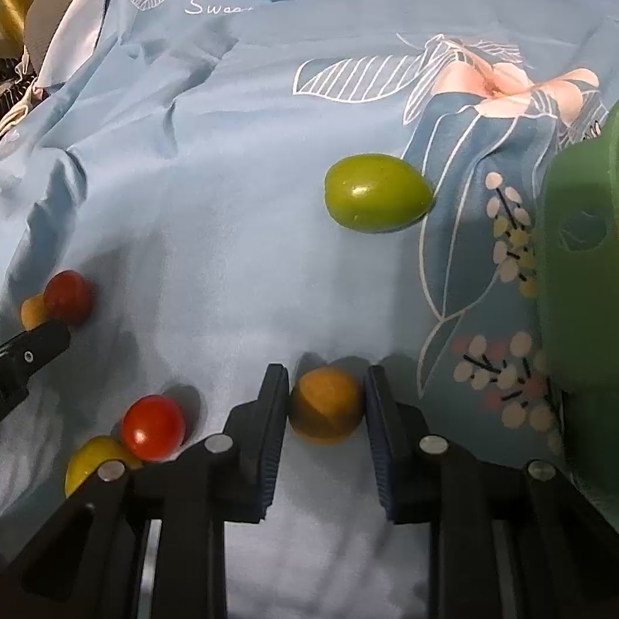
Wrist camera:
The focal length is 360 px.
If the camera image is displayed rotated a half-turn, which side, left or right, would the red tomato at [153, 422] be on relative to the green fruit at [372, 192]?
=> Right.
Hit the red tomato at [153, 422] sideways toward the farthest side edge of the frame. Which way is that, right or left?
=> Right.
